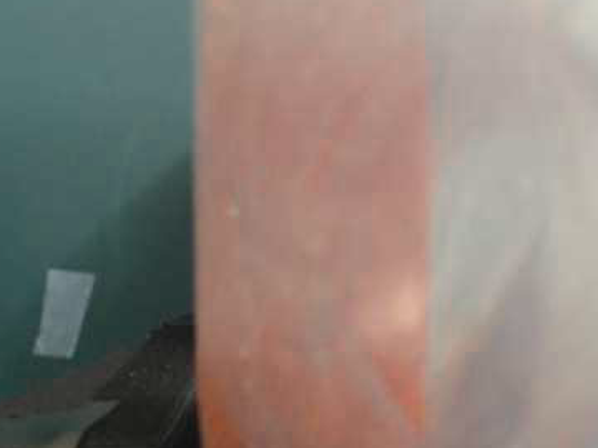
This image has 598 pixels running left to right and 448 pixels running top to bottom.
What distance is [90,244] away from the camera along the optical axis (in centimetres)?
21.0

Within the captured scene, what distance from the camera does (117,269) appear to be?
0.681 ft

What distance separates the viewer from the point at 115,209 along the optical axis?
0.213 meters

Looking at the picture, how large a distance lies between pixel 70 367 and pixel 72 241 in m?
0.026

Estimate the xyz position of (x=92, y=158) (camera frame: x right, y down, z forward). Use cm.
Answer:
(-4.2, -1.3, 21.9)

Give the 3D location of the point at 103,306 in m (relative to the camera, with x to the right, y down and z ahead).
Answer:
(-0.037, 0.016, 0.204)

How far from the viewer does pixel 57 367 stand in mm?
197

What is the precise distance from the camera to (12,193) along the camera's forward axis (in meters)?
0.214

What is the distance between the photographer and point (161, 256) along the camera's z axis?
0.687 ft

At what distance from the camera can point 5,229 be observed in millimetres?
210

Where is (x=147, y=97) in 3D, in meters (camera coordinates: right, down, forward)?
(-0.032, -0.027, 0.226)

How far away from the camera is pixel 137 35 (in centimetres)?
23.4

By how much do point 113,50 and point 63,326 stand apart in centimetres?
6.4

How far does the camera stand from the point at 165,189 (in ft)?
0.710
